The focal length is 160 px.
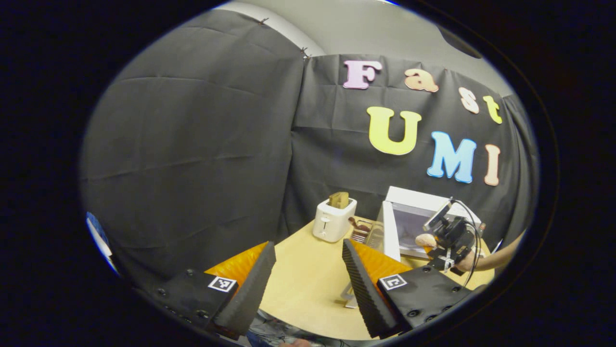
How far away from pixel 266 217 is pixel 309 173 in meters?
0.455

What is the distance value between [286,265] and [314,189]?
0.691 meters

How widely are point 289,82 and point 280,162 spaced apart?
2.158 feet

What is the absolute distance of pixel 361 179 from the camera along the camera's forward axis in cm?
93.2

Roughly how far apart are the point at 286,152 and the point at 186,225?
79.1cm

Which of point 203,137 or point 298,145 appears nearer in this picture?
point 203,137

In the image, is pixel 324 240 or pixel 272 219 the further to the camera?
pixel 272 219

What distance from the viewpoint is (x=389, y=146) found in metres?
0.837

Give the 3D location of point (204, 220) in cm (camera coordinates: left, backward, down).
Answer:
(51.6, -60.2, 24.1)

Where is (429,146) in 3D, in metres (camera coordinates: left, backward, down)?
(-0.752, -0.725, -0.213)

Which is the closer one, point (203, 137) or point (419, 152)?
point (203, 137)

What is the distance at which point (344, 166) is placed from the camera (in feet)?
3.171

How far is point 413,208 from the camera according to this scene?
452 millimetres

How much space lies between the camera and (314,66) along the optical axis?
0.969m

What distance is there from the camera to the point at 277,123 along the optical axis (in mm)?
901

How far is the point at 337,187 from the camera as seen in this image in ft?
3.295

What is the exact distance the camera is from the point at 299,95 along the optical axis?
3.347 feet

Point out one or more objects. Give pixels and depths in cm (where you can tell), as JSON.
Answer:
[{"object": "microwave oven", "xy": [419, 217]}, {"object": "white toaster", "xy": [333, 221], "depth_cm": 59.9}, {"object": "wire holder", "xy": [361, 232]}, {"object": "food", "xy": [426, 239]}, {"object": "counter", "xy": [308, 284], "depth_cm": 36.2}]
